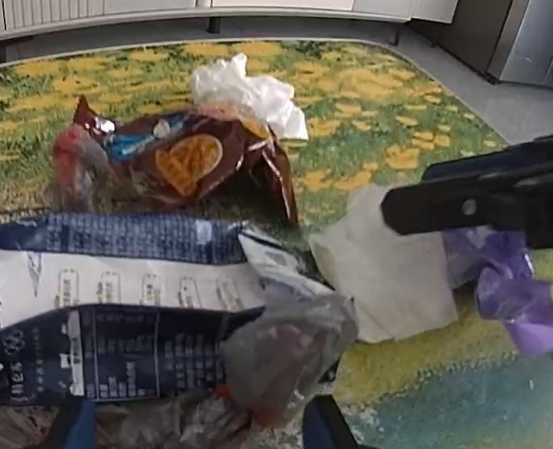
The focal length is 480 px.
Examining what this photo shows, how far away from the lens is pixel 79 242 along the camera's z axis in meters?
0.147

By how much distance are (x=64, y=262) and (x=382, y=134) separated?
8.89 inches

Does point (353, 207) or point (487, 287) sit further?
point (353, 207)

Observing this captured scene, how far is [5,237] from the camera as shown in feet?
0.433

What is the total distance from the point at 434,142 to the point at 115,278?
244 mm

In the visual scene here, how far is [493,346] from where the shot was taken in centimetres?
19.4

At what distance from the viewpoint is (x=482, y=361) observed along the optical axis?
186 mm

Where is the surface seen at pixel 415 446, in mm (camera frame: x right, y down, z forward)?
(52, 77, 153)

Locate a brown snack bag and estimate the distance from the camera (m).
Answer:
(193, 161), 0.188 m

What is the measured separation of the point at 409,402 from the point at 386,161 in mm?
157

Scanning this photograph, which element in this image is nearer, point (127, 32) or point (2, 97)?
point (2, 97)

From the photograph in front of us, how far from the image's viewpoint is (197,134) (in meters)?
0.196

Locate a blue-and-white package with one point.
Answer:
(84, 301)

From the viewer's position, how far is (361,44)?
438 millimetres

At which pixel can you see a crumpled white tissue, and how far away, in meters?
(247,91), 0.266 meters

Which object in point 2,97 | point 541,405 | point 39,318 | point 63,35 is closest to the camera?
point 39,318

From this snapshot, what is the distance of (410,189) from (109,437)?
5.33 inches

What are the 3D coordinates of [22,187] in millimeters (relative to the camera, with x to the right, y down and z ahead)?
(-123, -21, 211)

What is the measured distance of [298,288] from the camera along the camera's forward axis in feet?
0.539

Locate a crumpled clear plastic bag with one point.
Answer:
[208,433]

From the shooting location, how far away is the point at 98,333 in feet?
0.431
